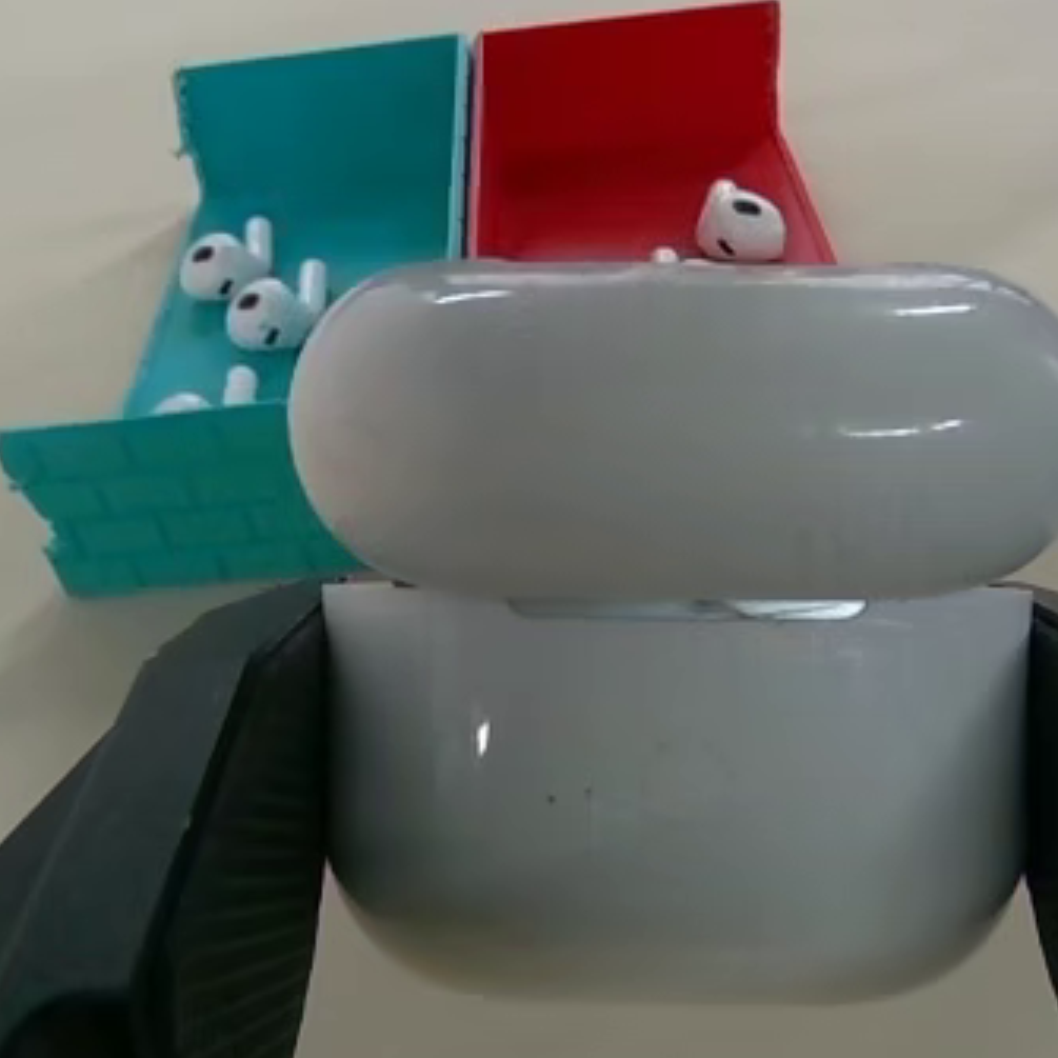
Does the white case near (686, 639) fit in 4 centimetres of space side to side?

Yes

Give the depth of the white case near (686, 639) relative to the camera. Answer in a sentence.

Relative to the camera, the white case near (686, 639) sits at a depth of 8.4 centimetres.

